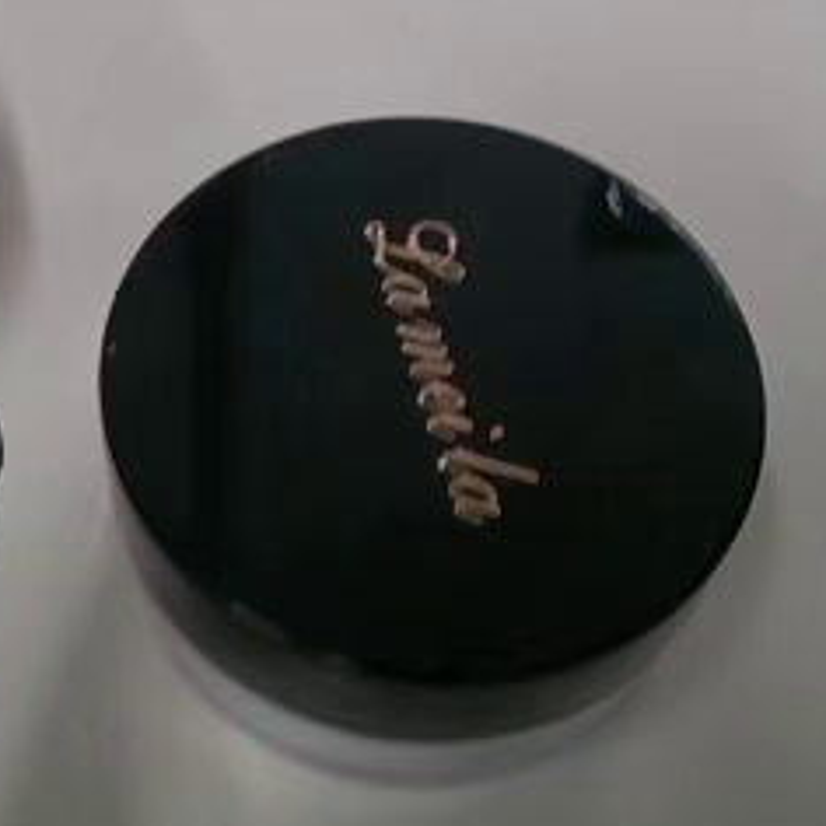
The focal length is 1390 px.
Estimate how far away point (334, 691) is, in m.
0.10
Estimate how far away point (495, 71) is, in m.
0.16
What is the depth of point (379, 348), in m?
0.10
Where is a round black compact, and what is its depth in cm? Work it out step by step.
Pixel: (428, 383)
Edges: (127, 526), (750, 338)
Size in pixels = sqrt((750 - 127)**2 + (526 - 338)**2) = 651 px
Physical size ~ 4.9 cm
Distance from the camera = focal length * physical size / size in pixels = 1390 * 4.9 / 651 = 10.5 cm
